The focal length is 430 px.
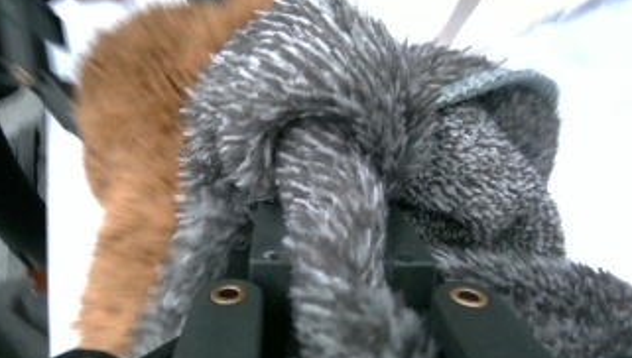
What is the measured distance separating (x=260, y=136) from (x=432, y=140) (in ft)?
0.121

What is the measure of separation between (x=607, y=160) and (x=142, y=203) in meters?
0.225

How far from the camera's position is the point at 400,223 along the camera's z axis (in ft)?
0.304

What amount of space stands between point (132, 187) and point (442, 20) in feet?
0.839

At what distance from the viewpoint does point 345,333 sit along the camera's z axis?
0.219ft

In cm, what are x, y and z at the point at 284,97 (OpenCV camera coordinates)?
(-0.6, -1.6, 8.3)

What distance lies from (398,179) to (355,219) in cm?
2.0

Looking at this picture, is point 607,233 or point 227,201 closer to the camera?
point 227,201

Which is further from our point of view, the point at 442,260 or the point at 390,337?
the point at 442,260

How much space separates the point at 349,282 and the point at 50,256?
256 mm

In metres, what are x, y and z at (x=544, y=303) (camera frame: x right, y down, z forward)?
(0.045, 0.025, 0.087)

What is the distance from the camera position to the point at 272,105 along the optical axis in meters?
0.084

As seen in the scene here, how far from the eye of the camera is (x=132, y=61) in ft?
0.479

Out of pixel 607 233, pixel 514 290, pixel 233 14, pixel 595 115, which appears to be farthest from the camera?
pixel 595 115

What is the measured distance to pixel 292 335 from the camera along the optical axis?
0.073 meters

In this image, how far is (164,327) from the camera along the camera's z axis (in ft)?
0.286

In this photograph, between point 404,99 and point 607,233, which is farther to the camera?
point 607,233

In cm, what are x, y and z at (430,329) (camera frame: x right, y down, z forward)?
(1.9, 2.5, 7.2)

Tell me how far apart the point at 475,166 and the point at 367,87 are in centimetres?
3.1

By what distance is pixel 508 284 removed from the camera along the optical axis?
8.9 centimetres

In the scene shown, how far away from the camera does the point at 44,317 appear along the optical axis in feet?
1.030

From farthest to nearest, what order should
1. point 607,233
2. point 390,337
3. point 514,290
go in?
point 607,233 → point 514,290 → point 390,337

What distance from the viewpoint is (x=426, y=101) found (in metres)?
0.091
